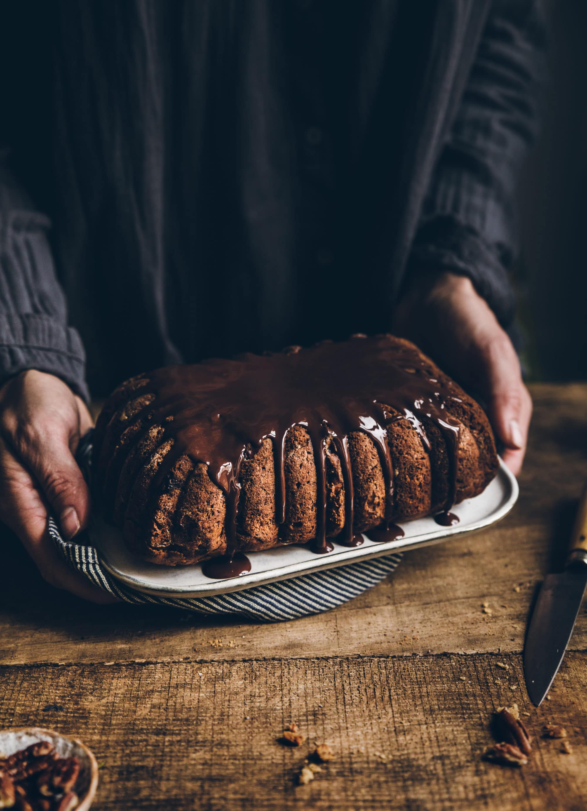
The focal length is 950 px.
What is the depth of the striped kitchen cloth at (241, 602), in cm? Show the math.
Endpoints: (77, 450), (387, 576)
True size ≈ 20.6 cm
Size in pixels = √((387 − 77)² + (576 − 450)²) = 335 px
Distance = focal length × true size / size in pixels = 950 × 20.6 / 335 = 58.4 cm
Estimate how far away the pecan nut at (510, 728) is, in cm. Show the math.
Endpoints: (498, 707), (528, 755)
True size ≈ 3.0 cm
Size in pixels = √((528 − 498)² + (755 − 707)²) = 57 px
Distance = focal length × true size / size in pixels = 950 × 3.0 / 57 = 50.0 cm
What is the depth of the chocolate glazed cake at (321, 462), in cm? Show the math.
Endpoints: (92, 485), (489, 421)
True size ≈ 24.9 cm
Size in pixels = √((489 − 92)² + (485 − 421)²) = 402 px
Distance = focal length × true size / size in pixels = 950 × 24.9 / 402 = 58.8 cm
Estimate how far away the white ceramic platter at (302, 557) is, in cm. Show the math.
Endpoints: (100, 560), (514, 503)
True size ≈ 25.3 cm
Size in pixels = √((514 − 100)² + (560 − 503)²) = 418 px
Distance = focal length × true size / size in pixels = 950 × 25.3 / 418 = 57.5 cm
